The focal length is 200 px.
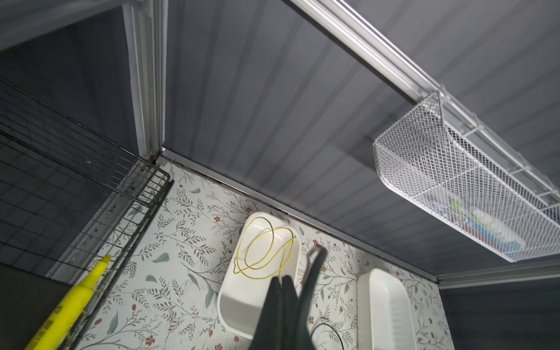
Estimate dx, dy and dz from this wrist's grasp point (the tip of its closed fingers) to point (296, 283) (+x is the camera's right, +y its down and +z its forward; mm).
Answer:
(45, 225, 440)

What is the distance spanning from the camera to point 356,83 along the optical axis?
340 millimetres

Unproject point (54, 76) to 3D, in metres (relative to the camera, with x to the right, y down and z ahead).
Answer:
(-0.261, -0.106, 0.227)

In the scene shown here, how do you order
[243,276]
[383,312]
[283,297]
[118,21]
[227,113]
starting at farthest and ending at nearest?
1. [383,312]
2. [243,276]
3. [227,113]
4. [118,21]
5. [283,297]

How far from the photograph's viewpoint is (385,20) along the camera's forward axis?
0.274m

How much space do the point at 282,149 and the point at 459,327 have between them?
0.944 meters

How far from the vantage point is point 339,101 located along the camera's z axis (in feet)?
1.215

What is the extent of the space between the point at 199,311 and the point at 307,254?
12.37 inches

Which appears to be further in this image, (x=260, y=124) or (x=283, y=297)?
(x=260, y=124)

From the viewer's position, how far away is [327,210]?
650mm

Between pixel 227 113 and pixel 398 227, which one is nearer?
pixel 227 113

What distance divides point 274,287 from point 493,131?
47.8 cm

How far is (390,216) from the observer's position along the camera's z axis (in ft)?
1.979

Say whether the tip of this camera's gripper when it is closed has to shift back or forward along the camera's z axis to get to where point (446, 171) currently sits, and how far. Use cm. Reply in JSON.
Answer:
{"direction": "forward", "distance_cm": 18.1}

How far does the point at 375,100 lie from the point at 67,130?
482mm

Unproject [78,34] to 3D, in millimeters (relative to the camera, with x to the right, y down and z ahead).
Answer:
(-239, -156, 232)

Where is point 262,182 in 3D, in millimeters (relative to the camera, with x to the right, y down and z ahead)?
(-56, 20, 604)

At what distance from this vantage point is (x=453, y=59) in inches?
11.40

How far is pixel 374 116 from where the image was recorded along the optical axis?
377 millimetres

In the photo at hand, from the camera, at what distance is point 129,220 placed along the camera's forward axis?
42.8 cm

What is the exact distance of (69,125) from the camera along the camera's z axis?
0.901 feet

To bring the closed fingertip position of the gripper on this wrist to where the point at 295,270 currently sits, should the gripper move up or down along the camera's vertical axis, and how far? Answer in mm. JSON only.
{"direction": "down", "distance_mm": 170}

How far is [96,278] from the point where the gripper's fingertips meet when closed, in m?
0.171

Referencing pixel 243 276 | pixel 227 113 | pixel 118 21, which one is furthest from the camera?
pixel 243 276

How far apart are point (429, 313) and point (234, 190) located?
810mm

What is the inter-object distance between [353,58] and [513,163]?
348 mm

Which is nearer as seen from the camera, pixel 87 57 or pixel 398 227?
pixel 87 57
